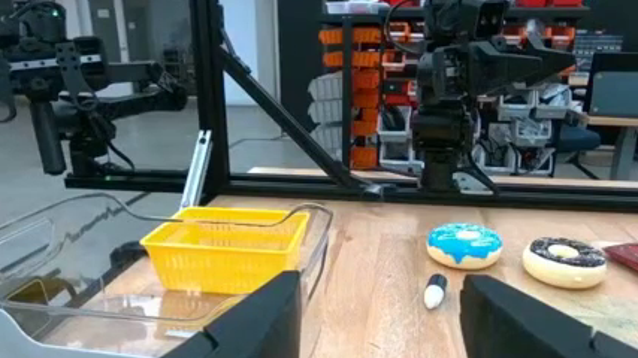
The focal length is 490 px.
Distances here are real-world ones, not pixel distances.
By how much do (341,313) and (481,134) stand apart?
208.9cm

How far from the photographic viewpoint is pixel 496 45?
1.932ft

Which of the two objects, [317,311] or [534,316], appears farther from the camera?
[317,311]

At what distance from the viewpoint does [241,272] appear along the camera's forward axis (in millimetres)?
464

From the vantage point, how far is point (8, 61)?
2.130 feet

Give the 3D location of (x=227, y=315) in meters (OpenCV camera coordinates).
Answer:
(-0.015, 0.023, 0.079)

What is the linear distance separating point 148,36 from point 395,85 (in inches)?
135.40

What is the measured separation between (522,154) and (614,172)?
1.974 ft

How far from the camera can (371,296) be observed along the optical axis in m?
0.477

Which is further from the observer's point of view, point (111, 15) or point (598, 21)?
point (111, 15)

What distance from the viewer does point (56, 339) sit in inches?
16.14

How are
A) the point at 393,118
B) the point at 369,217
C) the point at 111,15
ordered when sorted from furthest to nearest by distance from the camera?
1. the point at 111,15
2. the point at 393,118
3. the point at 369,217

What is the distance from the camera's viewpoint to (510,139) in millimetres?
2261

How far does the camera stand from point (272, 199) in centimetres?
77.4

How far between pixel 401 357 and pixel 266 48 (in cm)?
482.8

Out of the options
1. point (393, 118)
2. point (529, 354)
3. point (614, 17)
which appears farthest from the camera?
point (614, 17)

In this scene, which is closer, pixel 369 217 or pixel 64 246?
pixel 64 246

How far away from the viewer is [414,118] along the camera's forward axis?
2.384ft

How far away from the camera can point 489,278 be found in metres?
0.097

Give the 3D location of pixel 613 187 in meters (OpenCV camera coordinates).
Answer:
(0.476, 0.013, 0.761)

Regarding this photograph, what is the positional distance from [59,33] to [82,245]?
1.200 ft

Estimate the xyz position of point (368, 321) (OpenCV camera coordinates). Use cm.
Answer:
(4.5, 13.0, 43.2)

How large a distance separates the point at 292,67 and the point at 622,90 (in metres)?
2.949
